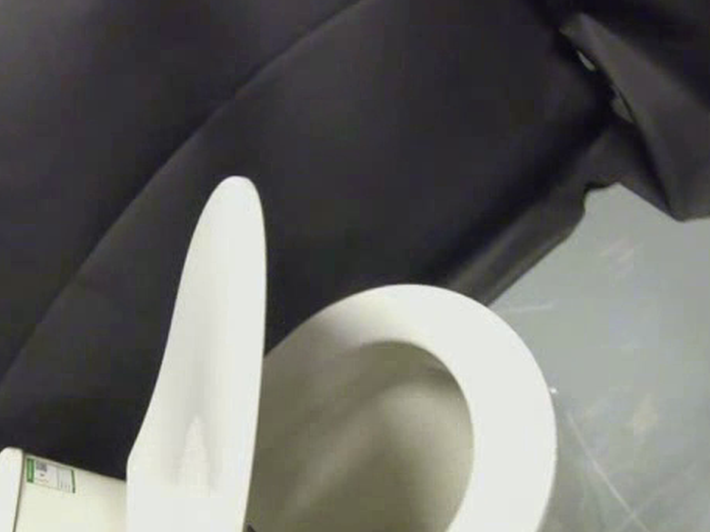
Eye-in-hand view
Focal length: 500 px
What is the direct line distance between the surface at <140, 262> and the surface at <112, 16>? 43.6 cm.
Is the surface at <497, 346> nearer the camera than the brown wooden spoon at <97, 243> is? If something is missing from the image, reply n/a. n/a
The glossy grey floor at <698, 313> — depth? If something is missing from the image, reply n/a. 81.5 cm.
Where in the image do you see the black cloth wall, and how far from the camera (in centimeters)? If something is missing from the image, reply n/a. <137, 112>, 62.4 cm
